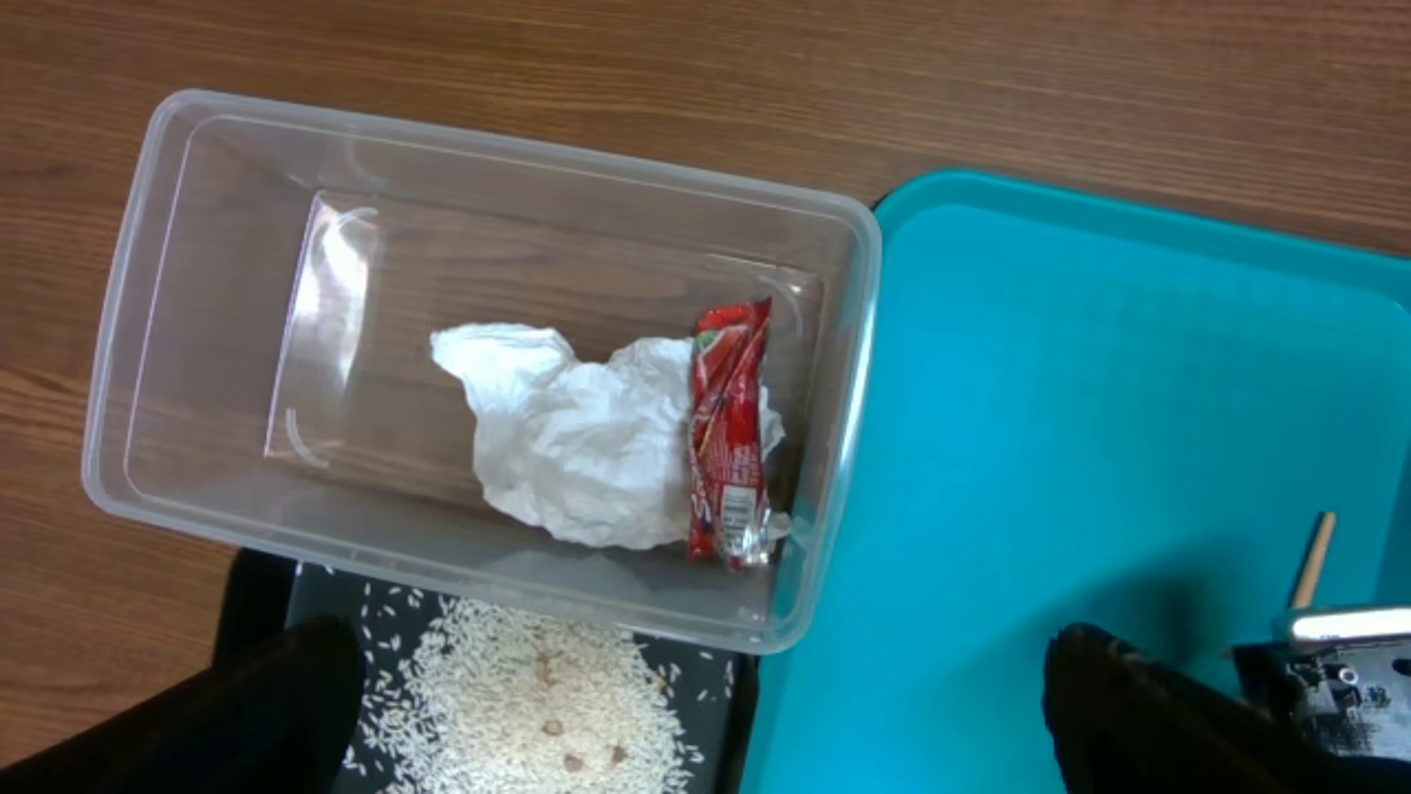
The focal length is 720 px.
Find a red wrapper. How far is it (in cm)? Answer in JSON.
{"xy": [733, 329], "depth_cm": 35.9}
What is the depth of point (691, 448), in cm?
33.7
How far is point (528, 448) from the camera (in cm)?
35.6
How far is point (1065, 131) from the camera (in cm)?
37.5
